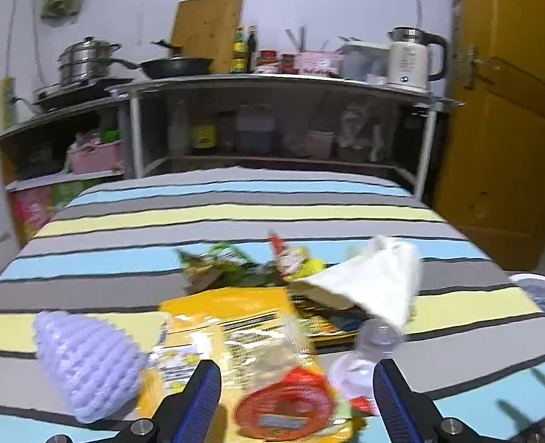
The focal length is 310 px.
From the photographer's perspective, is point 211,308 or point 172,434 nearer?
point 172,434

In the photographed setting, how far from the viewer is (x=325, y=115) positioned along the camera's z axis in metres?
1.384

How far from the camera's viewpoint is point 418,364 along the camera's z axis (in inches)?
6.86

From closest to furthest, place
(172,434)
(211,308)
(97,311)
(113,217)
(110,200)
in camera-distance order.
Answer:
1. (172,434)
2. (211,308)
3. (97,311)
4. (113,217)
5. (110,200)

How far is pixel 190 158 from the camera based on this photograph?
1.309 m

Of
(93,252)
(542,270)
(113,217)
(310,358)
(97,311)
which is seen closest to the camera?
(310,358)

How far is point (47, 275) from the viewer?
0.262m

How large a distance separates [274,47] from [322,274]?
4.430 feet

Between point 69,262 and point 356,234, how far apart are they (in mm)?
327

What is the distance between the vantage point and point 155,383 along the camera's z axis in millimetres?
136

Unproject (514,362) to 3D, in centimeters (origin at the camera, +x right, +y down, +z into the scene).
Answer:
(18.5, 9.8, 16.5)

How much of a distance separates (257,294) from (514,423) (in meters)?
0.193

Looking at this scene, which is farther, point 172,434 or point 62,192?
point 62,192

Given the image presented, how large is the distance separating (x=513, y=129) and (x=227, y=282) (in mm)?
1373

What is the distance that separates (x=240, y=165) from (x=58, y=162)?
2.668 ft

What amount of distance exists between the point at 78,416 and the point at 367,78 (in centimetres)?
127.4

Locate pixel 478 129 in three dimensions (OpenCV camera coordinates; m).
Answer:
(0.791, -0.409, 1.003)

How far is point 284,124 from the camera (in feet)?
4.558

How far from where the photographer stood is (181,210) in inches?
15.90

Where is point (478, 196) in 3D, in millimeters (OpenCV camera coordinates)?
(867, -148, 1121)

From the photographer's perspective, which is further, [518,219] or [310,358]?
[518,219]

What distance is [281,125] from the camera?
139.1cm

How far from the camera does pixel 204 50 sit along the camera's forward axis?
1.207 metres
